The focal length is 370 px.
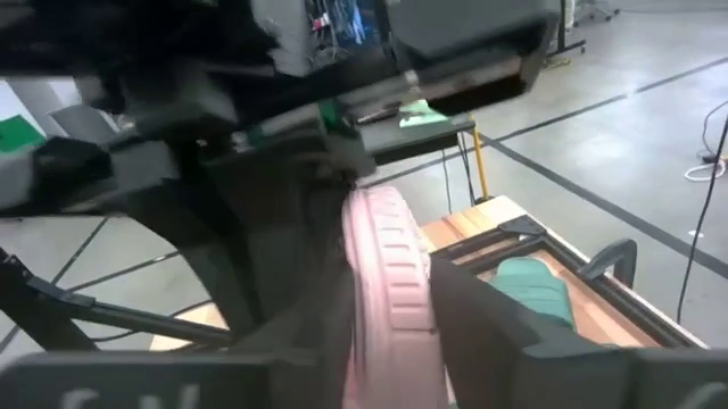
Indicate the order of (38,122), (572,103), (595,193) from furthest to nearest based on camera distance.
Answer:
(38,122) > (572,103) > (595,193)

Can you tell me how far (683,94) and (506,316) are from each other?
4183 mm

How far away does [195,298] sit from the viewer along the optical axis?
220.5 cm

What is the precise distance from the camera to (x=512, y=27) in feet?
0.26

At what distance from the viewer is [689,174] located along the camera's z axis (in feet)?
7.24

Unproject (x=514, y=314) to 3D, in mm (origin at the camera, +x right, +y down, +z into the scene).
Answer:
(30, 21, 71)

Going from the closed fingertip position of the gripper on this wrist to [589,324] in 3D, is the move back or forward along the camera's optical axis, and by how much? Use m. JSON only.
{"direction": "forward", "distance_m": 0.396}

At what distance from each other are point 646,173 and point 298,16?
2.89 m

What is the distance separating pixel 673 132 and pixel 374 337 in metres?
3.47

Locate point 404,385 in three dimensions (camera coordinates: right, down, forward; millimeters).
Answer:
(11, 44, 90)

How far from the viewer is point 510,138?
326.5cm

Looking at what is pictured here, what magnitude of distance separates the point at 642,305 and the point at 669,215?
6.365ft

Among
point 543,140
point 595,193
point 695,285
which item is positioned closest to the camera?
point 695,285

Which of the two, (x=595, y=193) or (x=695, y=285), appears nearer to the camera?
(x=695, y=285)

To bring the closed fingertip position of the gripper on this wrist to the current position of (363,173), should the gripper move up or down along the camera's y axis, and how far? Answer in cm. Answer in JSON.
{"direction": "up", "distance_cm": 3.0}

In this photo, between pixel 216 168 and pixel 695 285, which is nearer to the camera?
pixel 216 168

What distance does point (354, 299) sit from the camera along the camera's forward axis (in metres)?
0.09

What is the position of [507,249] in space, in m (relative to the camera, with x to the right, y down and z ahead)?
(0.261, 0.075, 0.646)

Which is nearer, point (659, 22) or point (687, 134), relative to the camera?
point (687, 134)

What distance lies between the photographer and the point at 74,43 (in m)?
0.07

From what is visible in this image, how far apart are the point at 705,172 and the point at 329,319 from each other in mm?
2967

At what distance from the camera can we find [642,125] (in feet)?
9.31

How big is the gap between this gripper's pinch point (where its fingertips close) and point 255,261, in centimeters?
4.3

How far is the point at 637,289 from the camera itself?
1.62 meters

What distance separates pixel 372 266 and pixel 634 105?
4.00 metres

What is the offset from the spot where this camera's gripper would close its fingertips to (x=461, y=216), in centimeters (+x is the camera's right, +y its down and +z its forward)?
(20.4, 0.2, 67.0)

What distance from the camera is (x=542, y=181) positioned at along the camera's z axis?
8.394 ft
